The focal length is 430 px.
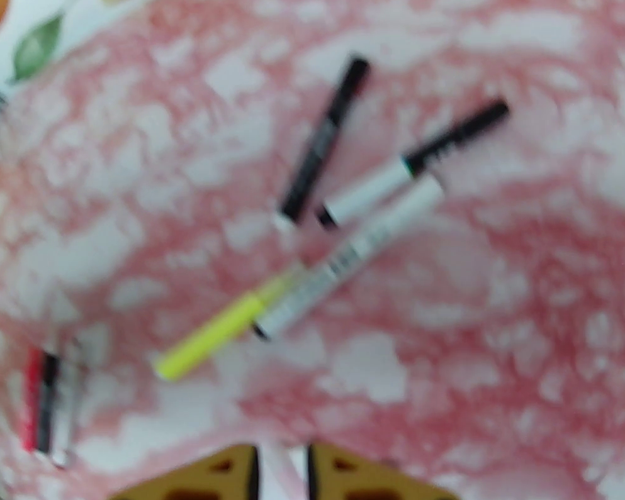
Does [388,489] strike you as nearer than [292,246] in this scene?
Yes

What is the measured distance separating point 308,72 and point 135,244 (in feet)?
0.673

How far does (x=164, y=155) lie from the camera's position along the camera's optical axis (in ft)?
1.171

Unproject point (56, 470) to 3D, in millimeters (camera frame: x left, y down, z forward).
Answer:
(247, 217, 308)

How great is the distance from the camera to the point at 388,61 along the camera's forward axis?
294 mm

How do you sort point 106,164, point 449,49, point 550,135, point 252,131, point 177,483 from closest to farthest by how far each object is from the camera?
point 177,483 < point 550,135 < point 449,49 < point 252,131 < point 106,164

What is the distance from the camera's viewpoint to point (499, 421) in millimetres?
199

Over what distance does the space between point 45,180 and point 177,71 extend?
0.225 metres

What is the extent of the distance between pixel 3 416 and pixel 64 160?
12.80 inches

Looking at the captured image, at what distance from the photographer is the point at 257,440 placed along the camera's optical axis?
0.814ft

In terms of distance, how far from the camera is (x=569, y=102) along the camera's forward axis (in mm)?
230

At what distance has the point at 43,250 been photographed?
1.313 ft

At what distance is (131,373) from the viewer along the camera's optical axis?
302 mm

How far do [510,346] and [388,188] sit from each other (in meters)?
0.119

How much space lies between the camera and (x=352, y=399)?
0.235 metres

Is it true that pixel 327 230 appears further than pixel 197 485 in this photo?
Yes

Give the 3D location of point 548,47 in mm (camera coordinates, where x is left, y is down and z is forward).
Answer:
(-179, -151, 245)

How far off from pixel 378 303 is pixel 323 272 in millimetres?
37

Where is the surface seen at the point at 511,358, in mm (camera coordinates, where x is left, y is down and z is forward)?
(-111, 59, 207)

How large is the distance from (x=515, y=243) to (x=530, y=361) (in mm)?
69

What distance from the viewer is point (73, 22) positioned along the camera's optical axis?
0.538 metres

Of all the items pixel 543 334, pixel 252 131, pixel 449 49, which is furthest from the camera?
pixel 252 131

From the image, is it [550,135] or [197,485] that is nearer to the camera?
[197,485]
